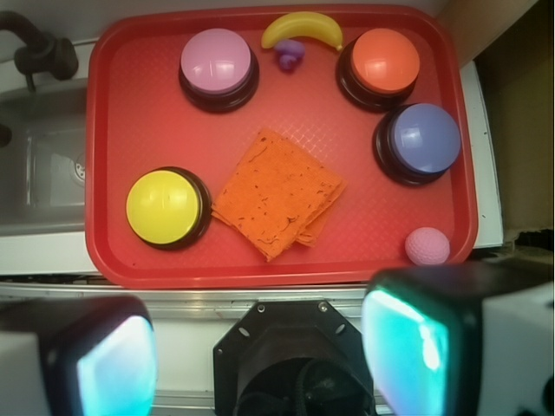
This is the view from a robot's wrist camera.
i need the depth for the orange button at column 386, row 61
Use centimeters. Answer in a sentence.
The range from the camera to the orange button at column 386, row 61 is 29.3 centimeters.
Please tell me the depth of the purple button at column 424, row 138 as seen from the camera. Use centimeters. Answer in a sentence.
The distance from the camera to the purple button at column 424, row 138 is 29.4 centimeters.
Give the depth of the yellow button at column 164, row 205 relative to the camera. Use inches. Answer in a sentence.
The depth of the yellow button at column 164, row 205 is 11.2 inches.
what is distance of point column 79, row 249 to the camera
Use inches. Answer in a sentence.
Point column 79, row 249 appears at a camera distance of 12.8 inches.
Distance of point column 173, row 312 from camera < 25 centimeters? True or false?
false
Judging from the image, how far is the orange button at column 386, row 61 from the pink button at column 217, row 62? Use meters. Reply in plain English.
Straight-line distance, the orange button at column 386, row 61 to the pink button at column 217, row 62: 0.178 meters.
